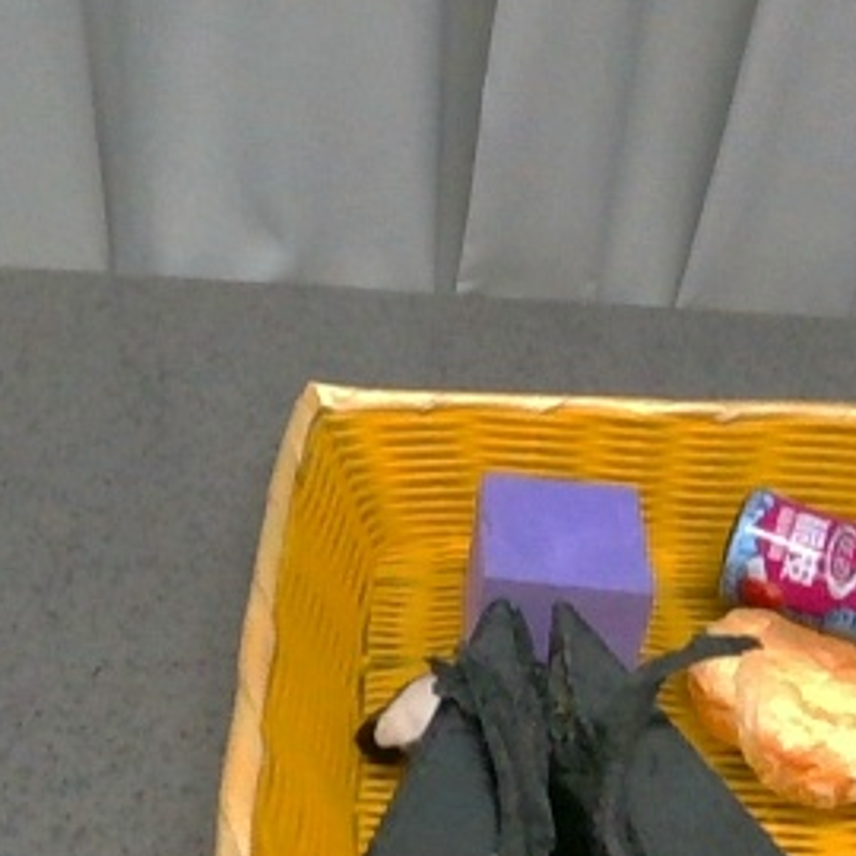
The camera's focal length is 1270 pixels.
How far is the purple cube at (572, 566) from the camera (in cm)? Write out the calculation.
Real size ~ 6.0 cm
Edges: (475, 558), (652, 573)
Size in the image = sqrt((652 - 475)**2 + (573 - 558)**2) = 178 px
Depth = focal length * real size / size in the image = 1270 * 6.0 / 178 = 42.8 cm
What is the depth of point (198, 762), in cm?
43.5
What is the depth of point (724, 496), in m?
0.531
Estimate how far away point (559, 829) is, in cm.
8.5
